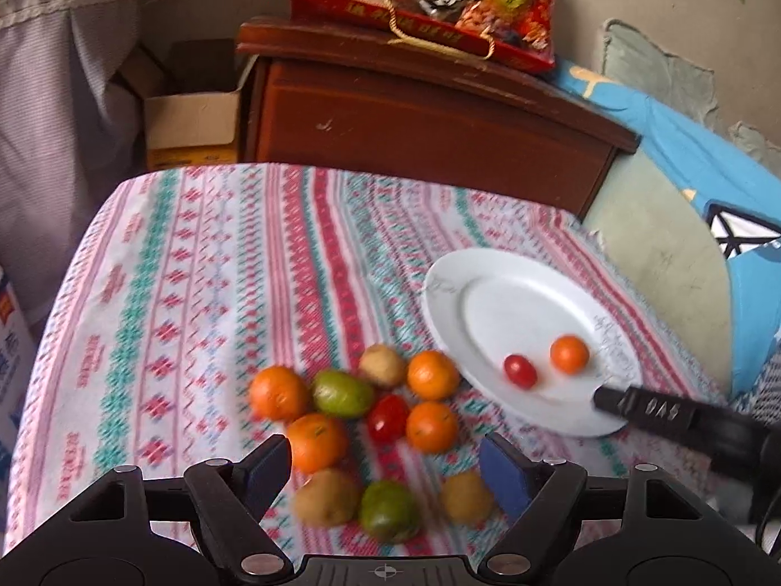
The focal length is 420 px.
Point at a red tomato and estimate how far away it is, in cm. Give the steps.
Location: (387, 420)
Opposite edges: (382, 443), (392, 394)
Apparent span = √((392 - 382)² + (443 - 394)²) = 50 px
Real span ≈ 2.9 cm
Depth = focal length · real span / apparent span = 420 · 2.9 / 50 = 24.4 cm
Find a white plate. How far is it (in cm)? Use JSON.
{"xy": [490, 304], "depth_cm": 34.5}
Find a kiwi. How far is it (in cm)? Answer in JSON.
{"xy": [328, 502], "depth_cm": 17.6}
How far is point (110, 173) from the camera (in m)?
0.423
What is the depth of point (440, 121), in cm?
39.9
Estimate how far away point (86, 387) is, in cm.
19.8
